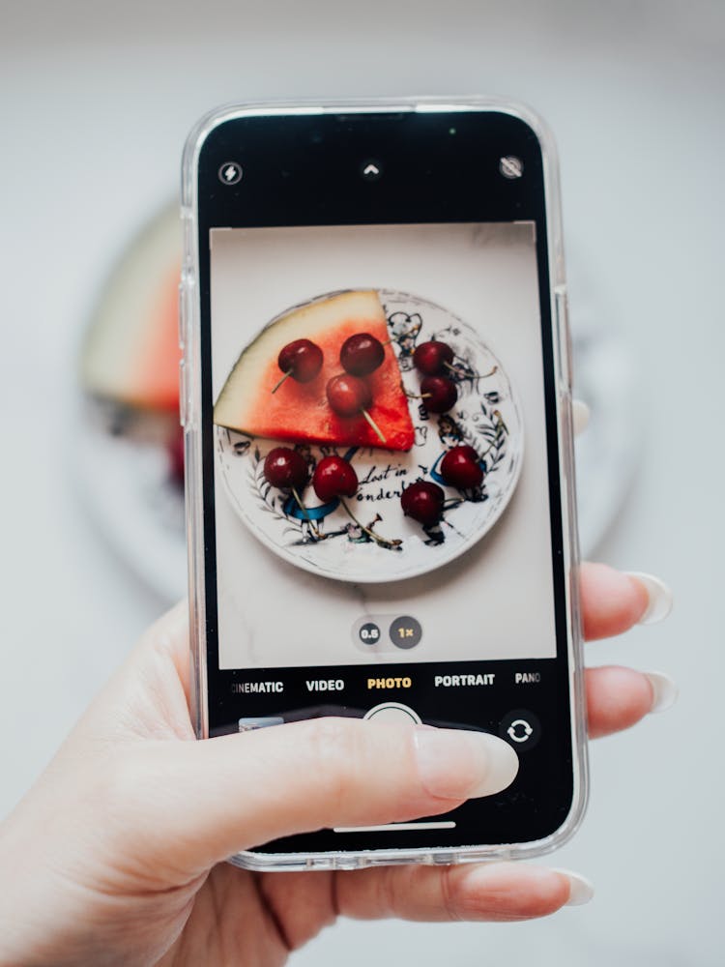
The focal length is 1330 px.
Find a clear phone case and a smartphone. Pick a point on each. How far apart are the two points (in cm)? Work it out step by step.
Clear phone case: at (563, 434), depth ≈ 28.8 cm
Smartphone: at (384, 448), depth ≈ 28.6 cm
Gap across the image ≈ 3.9 cm
Depth gap = 28.8 − 28.6 = 0.2 cm
Total distance = √(gap across the image² + depth gap²) = √(3.9² + 0.2²) = 3.9 cm
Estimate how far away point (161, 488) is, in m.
0.370
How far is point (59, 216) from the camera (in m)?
0.393
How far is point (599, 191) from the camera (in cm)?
38.9
